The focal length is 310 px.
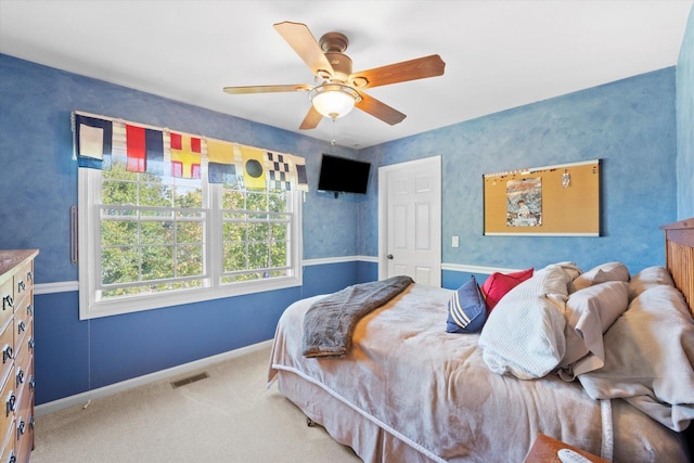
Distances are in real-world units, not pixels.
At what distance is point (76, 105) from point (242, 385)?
2.53 metres

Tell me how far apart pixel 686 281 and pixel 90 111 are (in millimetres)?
3733

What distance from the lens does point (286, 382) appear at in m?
2.25

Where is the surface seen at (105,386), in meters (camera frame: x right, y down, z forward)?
(-1.90, 1.22, 2.43)

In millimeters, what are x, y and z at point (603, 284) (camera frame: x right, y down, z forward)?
(1135, 235, 1362)

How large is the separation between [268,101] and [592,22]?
93.8 inches

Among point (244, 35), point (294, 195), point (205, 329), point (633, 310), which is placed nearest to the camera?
point (633, 310)

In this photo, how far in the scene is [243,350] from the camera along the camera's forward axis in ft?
10.5

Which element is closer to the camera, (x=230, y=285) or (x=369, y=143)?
(x=230, y=285)

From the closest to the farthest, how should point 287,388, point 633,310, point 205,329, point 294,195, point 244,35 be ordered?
point 633,310 → point 244,35 → point 287,388 → point 205,329 → point 294,195

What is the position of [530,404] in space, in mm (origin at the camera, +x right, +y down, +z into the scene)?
(673, 635, 1127)

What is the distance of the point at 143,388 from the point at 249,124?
8.65 ft

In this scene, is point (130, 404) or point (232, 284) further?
point (232, 284)

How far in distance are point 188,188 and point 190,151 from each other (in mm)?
352

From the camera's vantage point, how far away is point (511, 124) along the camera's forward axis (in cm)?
301

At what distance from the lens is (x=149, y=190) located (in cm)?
271

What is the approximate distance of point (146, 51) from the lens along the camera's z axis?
2.04 metres

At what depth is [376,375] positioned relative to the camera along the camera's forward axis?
162 centimetres

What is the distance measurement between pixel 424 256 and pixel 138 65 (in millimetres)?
3265

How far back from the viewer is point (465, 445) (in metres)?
1.27

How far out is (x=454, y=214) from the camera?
3.47 m

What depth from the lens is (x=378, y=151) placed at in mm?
4215
